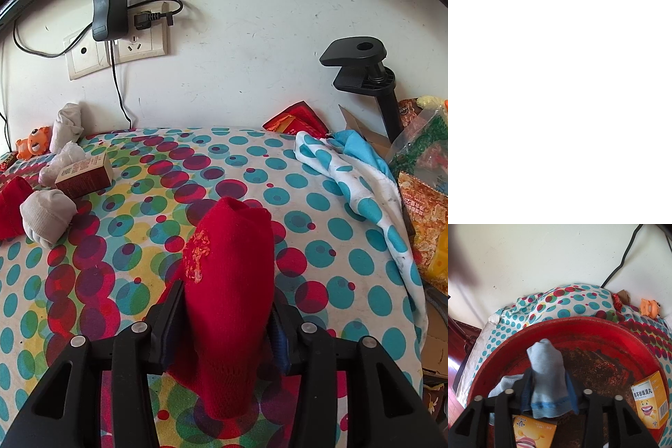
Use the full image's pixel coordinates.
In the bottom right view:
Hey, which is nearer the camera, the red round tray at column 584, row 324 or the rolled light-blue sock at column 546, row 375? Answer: The rolled light-blue sock
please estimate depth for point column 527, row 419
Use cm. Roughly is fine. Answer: 9 centimetres
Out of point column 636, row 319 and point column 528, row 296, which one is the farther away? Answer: Point column 528, row 296
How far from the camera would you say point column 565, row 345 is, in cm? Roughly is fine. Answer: 19 centimetres
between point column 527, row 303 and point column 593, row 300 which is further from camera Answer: Point column 527, row 303
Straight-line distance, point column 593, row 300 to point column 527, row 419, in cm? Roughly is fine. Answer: 25 centimetres
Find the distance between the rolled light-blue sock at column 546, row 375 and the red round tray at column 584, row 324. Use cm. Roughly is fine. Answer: 11 centimetres
